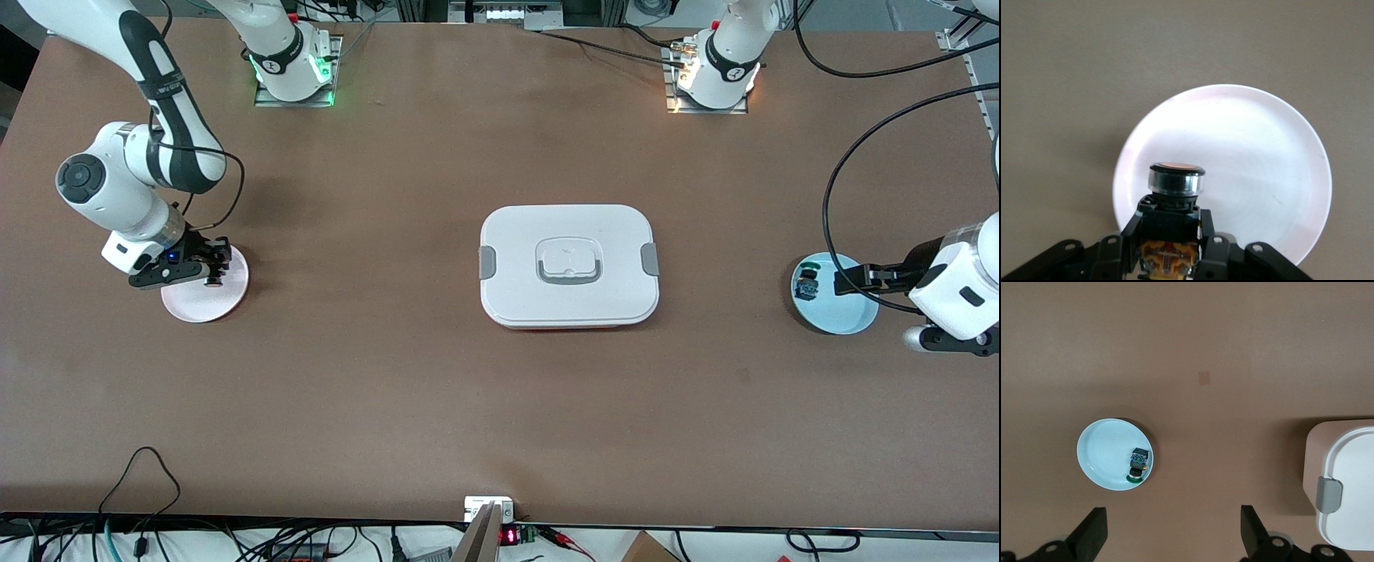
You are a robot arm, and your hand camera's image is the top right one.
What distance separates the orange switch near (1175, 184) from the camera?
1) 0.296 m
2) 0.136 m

2

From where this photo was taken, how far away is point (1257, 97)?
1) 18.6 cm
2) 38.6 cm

1

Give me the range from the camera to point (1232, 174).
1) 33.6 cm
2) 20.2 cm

2

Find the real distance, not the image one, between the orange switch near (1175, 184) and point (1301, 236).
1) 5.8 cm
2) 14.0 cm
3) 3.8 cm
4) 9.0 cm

2

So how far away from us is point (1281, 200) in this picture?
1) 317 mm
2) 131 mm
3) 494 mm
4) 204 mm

4

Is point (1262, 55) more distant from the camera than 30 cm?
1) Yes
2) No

2

